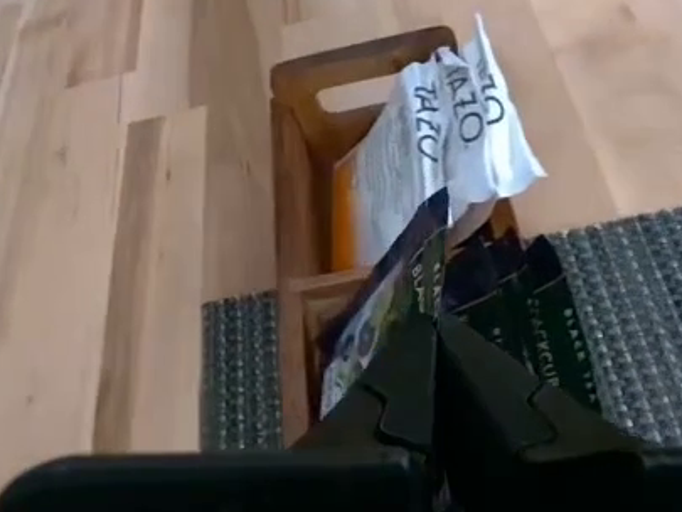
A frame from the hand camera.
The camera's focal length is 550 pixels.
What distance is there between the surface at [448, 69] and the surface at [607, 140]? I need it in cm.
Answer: 9.5 centimeters
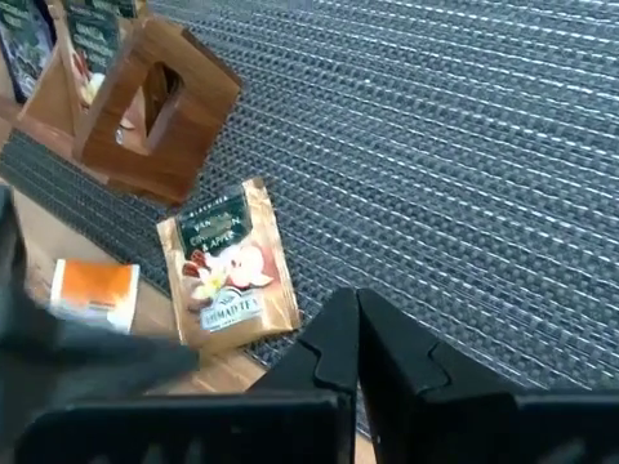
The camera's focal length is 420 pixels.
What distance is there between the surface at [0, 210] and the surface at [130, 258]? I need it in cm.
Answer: 6.7 centimeters
